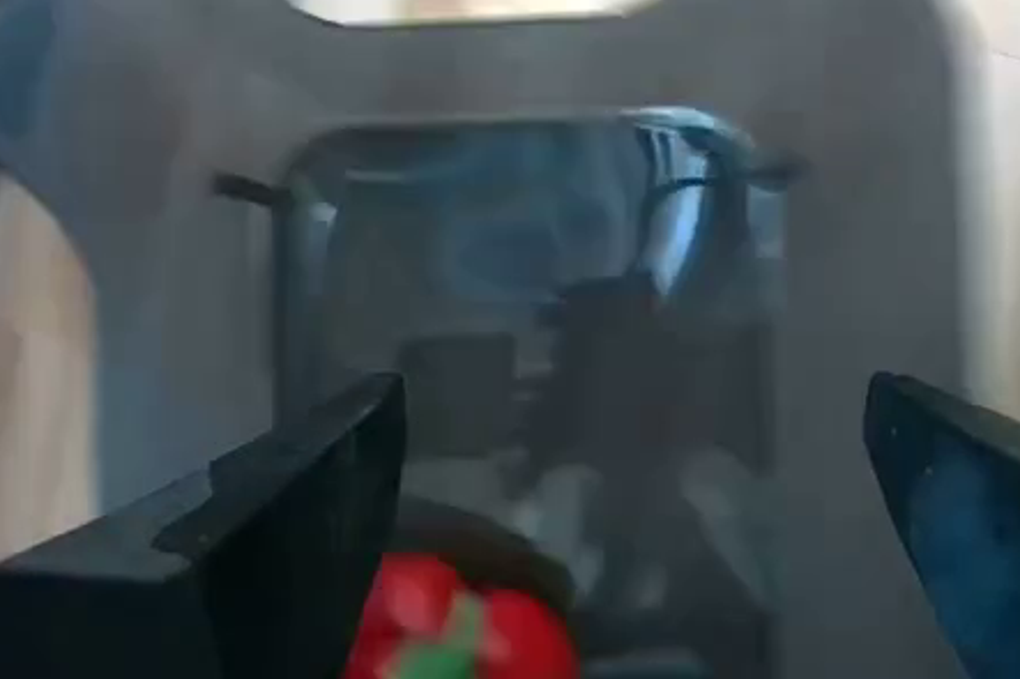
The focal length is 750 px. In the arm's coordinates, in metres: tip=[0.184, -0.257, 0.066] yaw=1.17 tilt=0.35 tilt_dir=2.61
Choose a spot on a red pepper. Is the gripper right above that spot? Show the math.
Red pepper: pixel (452, 624)
Where the gripper would land: (602, 352)
Error right in the picture ≈ -0.034 m
Error up in the picture ≈ -0.058 m
Picture right, in the arm's axes = (cos(yaw), sin(yaw)) = (cos(1.17), sin(1.17)) = (0.390, 0.921)
Picture up, in the arm's axes = (-sin(yaw), cos(yaw)) = (-0.921, 0.390)
Move = error right × picture right + error up × picture up = -0.034 × (0.390, 0.921) + (-0.058) × (-0.921, 0.390) = (0.040, -0.054) m
Goal = tip + move = (0.184, -0.257) + (0.040, -0.054) = (0.224, -0.311) m
Distance to move = √(0.040² + (-0.054)²) = 0.067 m
Lined up (within 0.02 m)? 0.067 ≥ 0.02, so no
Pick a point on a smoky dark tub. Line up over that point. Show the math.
Smoky dark tub: pixel (523, 153)
Where the gripper would land: (602, 352)
Error right in the picture ≈ -0.019 m
Error up in the picture ≈ 0.048 m
Picture right, in the arm's axes = (cos(yaw), sin(yaw)) = (cos(1.17), sin(1.17)) = (0.390, 0.921)
Picture up, in the arm's axes = (-sin(yaw), cos(yaw)) = (-0.921, 0.390)
Move = error right × picture right + error up × picture up = -0.019 × (0.390, 0.921) + 0.048 × (-0.921, 0.390) = (-0.052, 0.001) m
Goal = tip + move = (0.184, -0.257) + (-0.052, 0.001) = (0.132, -0.256) m
Distance to move = √((-0.052)² + 0.001²) = 0.052 m
Already lined up (within 0.02 m)? 0.052 ≥ 0.02, so no
